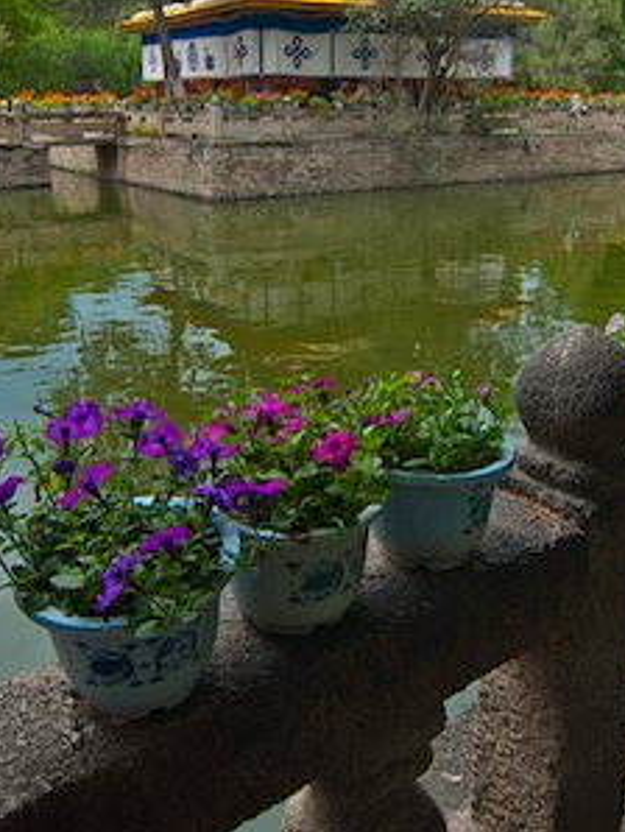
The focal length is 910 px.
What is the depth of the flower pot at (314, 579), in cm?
127.5
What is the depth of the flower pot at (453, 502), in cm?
145.1
